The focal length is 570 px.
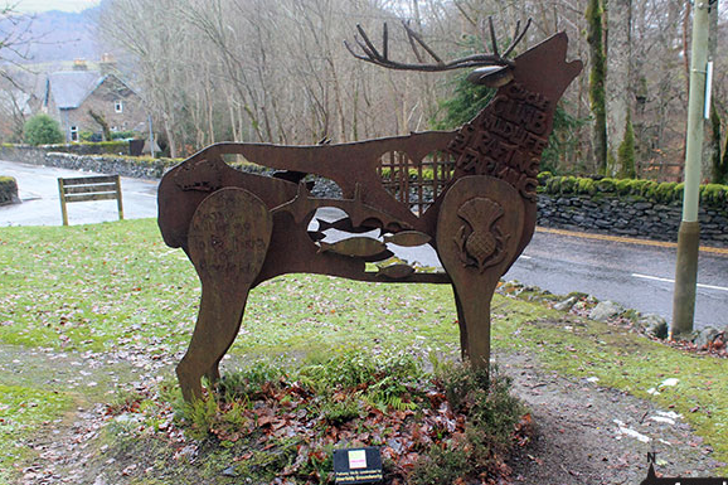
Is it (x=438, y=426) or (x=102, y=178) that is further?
(x=102, y=178)

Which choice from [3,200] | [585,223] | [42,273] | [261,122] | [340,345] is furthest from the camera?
[261,122]

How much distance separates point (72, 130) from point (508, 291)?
6146 centimetres

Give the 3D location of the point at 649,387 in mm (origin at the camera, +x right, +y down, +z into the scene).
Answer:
(2871, 1458, 5678)

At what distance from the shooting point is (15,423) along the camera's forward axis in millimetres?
5081

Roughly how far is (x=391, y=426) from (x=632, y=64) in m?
22.0

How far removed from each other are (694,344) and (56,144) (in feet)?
169

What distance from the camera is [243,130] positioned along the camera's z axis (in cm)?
3855

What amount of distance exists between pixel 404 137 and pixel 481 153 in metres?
0.63

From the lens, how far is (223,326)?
4678 mm

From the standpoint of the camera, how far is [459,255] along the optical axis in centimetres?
462

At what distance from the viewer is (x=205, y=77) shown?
1234 inches

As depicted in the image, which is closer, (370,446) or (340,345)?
(370,446)

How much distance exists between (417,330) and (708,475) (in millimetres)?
4065

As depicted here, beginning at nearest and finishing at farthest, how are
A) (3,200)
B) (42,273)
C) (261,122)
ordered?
(42,273) < (3,200) < (261,122)

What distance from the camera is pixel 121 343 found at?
7512 mm

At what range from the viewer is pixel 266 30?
2461 centimetres

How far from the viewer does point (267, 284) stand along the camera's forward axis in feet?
34.2

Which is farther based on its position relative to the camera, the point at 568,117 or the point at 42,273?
the point at 568,117

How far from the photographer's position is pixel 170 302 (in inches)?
362

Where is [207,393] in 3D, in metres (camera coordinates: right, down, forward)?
(-1.35, 1.30, 4.95)

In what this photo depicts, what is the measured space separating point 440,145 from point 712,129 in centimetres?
1476

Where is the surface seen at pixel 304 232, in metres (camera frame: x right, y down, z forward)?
(-0.49, -0.08, 4.69)
